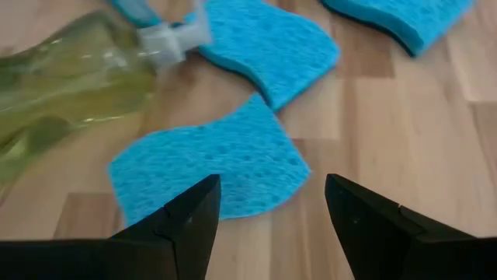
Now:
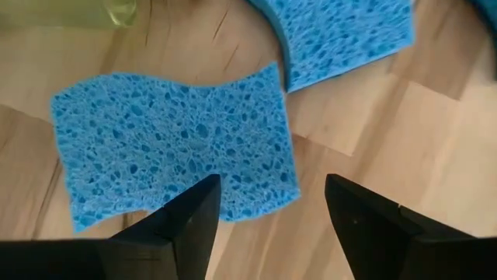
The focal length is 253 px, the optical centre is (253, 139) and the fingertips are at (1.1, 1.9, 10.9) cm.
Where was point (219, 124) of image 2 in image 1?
[233, 142]
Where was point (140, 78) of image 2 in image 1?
[168, 131]
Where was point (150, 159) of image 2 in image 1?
[188, 183]
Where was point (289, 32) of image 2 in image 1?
[258, 72]
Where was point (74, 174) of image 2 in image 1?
[132, 215]
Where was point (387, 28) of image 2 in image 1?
[321, 50]
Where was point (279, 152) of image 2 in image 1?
[283, 145]
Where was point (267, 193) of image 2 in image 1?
[285, 178]
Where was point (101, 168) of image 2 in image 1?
[153, 203]
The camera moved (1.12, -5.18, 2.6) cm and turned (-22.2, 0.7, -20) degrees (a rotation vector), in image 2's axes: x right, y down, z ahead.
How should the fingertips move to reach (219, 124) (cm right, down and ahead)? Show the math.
In image 1: (233, 142)
Lens distortion: small
With the camera's turn undone = (233, 142) rotated by (22.2, -0.7, 20) degrees = (246, 33)
Shift in y = 33 - 124 = -91 px
Pixels from centre = 33 - 139 = -106 px
Depth = (focal length * move down - pixels from centre * move ahead) / shift = (253 * (-5.18) - (-106) * 2.6) / (-91) = (-1310.54 - (-275.6)) / (-91) = -1034.94 / (-91) = 11.4 cm
Right of the camera = (x - centre x) * depth / focal length = (219 - 253) * 11.4 / 253 = -1.5 cm
Down from the camera = (y - centre y) * depth / focal length = (124 - 139) * 11.4 / 253 = -0.7 cm
Offset = (right, down, depth) - fingertips = (-1.5, -0.7, 11.4) - (1.1, 1.9, 10.9) = (-2.6, -2.6, 0.5) cm
Between the fingers? no
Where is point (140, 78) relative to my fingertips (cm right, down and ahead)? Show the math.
In image 1: (168, 131)
Lens distortion: small
With the camera's turn undone = (168, 131) rotated by (22.2, -0.7, 20) degrees = (182, -6)
Shift in y = -6 - 78 = -84 px
Pixels from centre = -6 - 139 = -145 px
Depth = (focal length * move down - pixels from centre * move ahead) / shift = (253 * (-5.18) - (-145) * 2.6) / (-84) = (-1310.54 - (-377)) / (-84) = -933.54 / (-84) = 11.1 cm
Right of the camera = (x - centre x) * depth / focal length = (140 - 253) * 11.1 / 253 = -5.0 cm
Down from the camera = (y - centre y) * depth / focal length = (78 - 139) * 11.1 / 253 = -2.7 cm
Offset = (right, down, depth) - fingertips = (-5.0, -2.7, 11.1) - (1.1, 1.9, 10.9) = (-6.1, -4.6, 0.2) cm
Between the fingers? no
